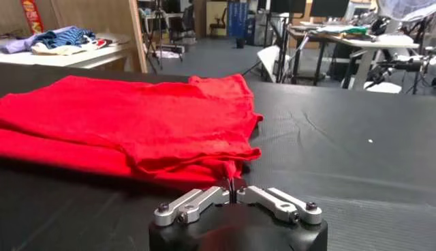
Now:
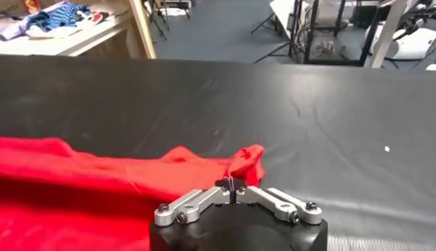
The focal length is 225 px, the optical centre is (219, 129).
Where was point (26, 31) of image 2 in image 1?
[31, 47]
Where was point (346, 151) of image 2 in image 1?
[336, 143]
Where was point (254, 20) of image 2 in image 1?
[242, 67]
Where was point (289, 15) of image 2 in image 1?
[275, 62]
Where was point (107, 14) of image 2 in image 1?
[111, 41]
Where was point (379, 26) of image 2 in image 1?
[351, 78]
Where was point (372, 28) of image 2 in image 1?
[347, 79]
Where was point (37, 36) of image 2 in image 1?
[41, 51]
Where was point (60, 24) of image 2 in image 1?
[66, 43]
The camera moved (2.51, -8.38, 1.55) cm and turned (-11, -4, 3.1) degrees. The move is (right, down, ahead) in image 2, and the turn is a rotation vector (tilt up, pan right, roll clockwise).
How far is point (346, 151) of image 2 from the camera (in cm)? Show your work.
Match in image 1: (336, 143)
Lens distortion: small
Corrected for the turn = (336, 143) rotated by (11, 4, -3.1) degrees = (357, 92)
Parallax in y = 92 - 151 = -59 px
Pixels from centre = 92 - 129 = -37 px
Depth = (focal length * move down - pixels from centre * move ahead) / parallax = (225 * (-8.38) - (-37) * 1.55) / (-59) = (-1885.5 - (-57.35)) / (-59) = -1828.15 / (-59) = 31.0 cm
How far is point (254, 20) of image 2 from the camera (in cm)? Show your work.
Match in image 1: (242, 67)
Lens distortion: small
Corrected for the turn = (242, 67) rotated by (11, 4, -3.1) degrees = (256, 15)
Parallax in y = 15 - 20 = -5 px, too small to triangulate
Depth ~ 357.8 cm
